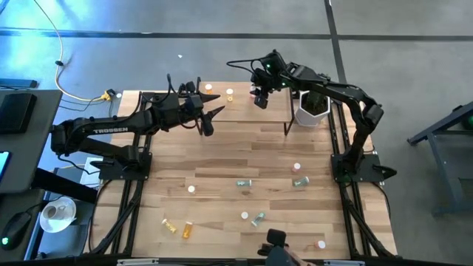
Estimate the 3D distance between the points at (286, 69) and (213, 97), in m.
0.263
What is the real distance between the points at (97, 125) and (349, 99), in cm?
73.8
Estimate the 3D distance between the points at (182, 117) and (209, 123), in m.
0.090
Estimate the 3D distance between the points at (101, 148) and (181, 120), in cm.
29.9
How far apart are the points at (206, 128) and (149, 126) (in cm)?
17.5
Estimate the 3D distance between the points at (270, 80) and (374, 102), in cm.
34.5
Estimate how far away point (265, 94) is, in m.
0.923
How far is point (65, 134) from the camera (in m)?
0.689
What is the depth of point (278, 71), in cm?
80.6
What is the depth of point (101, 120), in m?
0.691
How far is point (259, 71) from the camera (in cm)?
86.8
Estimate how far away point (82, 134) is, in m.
0.669
